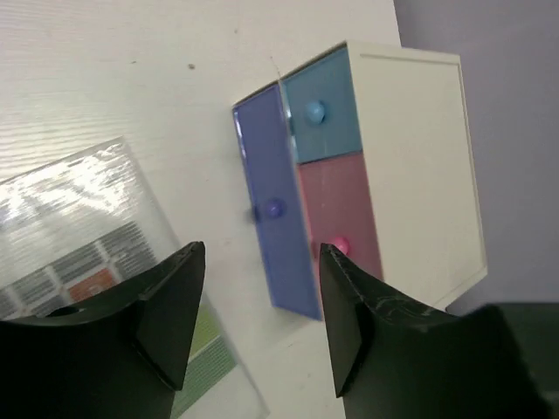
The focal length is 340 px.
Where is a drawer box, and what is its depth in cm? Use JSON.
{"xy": [390, 154], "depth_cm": 26.4}
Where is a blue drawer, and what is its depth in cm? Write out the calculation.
Location: (319, 91)
Endpoints: (315, 63), (329, 156)
Span in pixels = sqrt((329 - 315)^2 + (156 - 63)^2) = 94 px
True span ≈ 7.3 cm
Distance from the camera = focal length * true span / span in pixels = 340 * 7.3 / 94 = 26.4 cm
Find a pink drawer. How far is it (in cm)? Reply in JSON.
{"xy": [334, 185], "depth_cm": 27.9}
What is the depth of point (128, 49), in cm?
30.3
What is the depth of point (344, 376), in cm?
9.6
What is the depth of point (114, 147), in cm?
29.3
